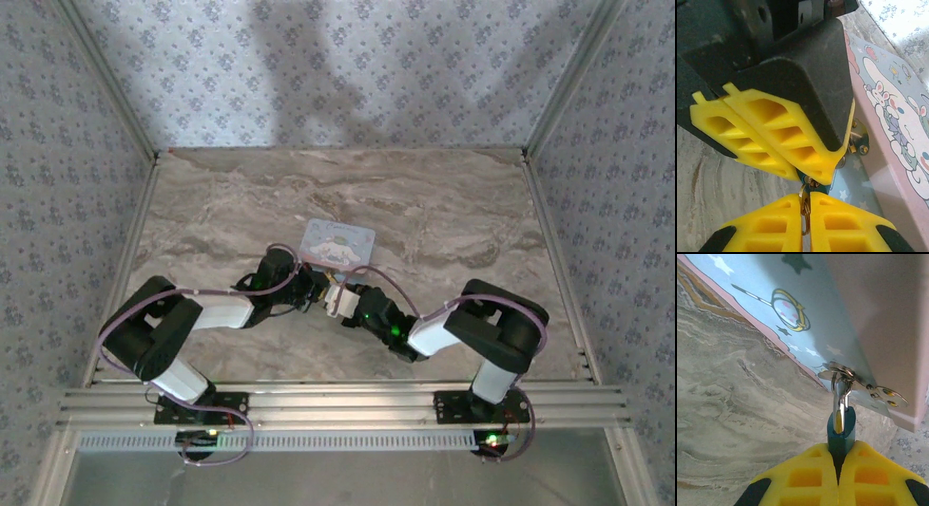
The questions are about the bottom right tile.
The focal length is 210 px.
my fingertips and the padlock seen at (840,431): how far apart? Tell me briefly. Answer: Measured from the fingertips, the padlock seen at (840,431) is 2.1 centimetres away.
